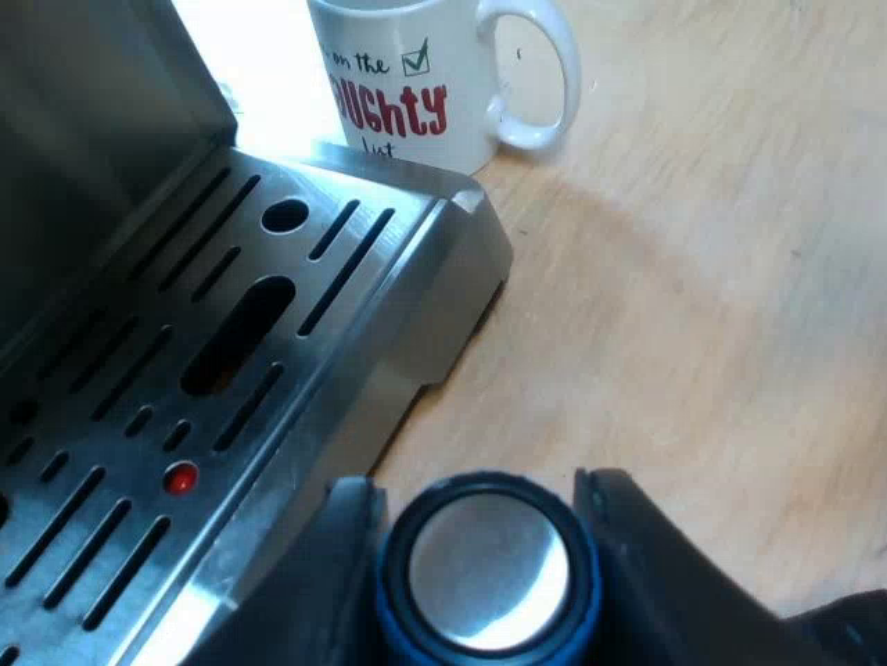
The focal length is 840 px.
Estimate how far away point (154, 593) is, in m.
0.237
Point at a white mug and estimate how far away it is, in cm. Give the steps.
Position in the image: (416, 83)
Edges: (331, 87), (578, 87)
Size in pixels = 578 - 331 = 247 px
True size: about 11.2 cm
Distance = focal length * true size / size in pixels = 840 * 11.2 / 247 = 38.1 cm
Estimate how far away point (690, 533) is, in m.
0.287
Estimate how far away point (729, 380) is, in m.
0.322
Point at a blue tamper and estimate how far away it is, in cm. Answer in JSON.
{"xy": [488, 569], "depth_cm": 9.7}
